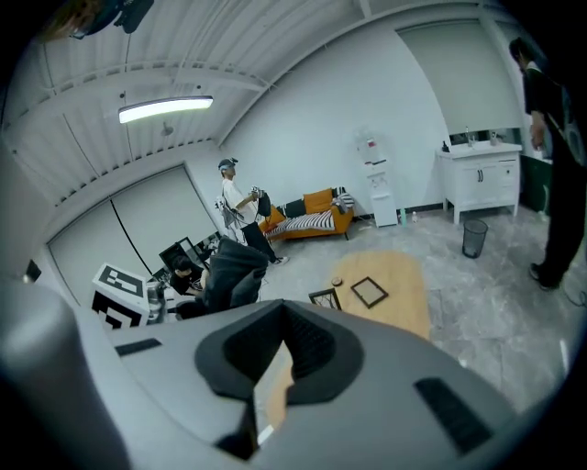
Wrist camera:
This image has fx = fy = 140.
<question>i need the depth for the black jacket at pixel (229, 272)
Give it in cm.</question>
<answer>16 cm</answer>
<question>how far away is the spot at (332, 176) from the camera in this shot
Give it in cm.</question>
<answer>200 cm</answer>
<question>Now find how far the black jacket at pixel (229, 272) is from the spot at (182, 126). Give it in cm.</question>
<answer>301 cm</answer>
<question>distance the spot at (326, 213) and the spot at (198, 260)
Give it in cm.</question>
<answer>243 cm</answer>
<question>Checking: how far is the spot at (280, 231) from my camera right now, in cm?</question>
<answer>240 cm</answer>
